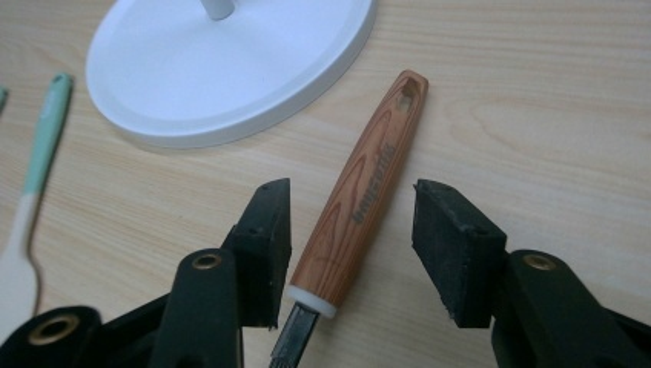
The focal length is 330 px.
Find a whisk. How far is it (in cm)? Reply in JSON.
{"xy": [361, 203], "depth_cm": 13.3}
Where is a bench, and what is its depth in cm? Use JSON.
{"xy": [553, 98], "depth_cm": 15.7}
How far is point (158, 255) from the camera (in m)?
0.167
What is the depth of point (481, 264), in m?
0.071
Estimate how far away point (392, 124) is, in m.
0.150
